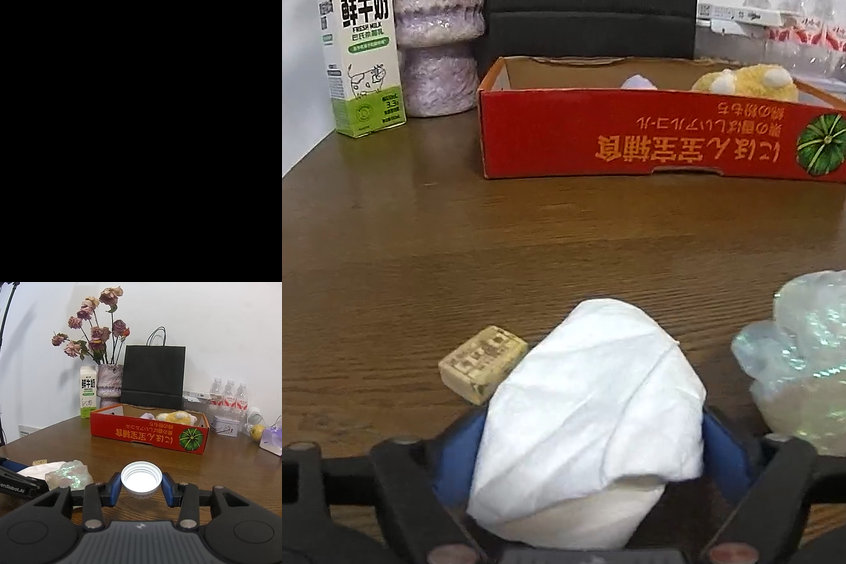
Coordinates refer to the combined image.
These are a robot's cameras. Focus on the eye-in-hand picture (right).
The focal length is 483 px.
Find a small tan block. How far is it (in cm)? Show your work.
Location: (483, 361)
Edges: (454, 392), (505, 330)
Span in the image = √((505 − 454)² + (392 − 330)²) = 80 px
Physical span ≈ 3.3 cm
Distance = focal length × physical span / span in the image = 483 × 3.3 / 80 = 19.9 cm
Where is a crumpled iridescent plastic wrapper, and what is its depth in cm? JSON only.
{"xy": [829, 366], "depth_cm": 13.2}
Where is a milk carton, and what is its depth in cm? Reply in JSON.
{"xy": [359, 57], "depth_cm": 44.6}
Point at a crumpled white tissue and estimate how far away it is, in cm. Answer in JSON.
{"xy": [591, 423], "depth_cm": 13.0}
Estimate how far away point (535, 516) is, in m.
0.12
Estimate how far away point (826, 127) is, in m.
0.36
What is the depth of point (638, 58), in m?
0.52
